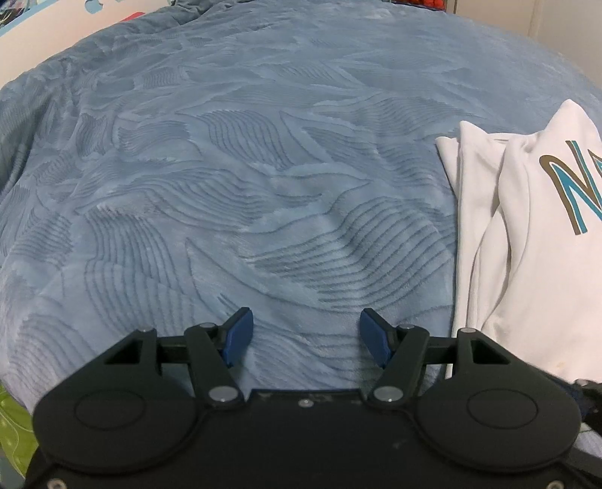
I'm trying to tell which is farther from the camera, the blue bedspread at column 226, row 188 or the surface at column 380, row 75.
The surface at column 380, row 75 is further away.
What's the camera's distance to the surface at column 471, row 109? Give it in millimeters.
289mm, roughly.
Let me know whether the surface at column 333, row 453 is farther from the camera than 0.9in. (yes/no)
Yes.
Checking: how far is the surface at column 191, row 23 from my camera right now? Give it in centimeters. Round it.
Close to 67cm.
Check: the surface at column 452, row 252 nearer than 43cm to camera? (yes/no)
Yes.
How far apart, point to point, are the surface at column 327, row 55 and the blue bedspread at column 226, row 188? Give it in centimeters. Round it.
Just about 35cm.
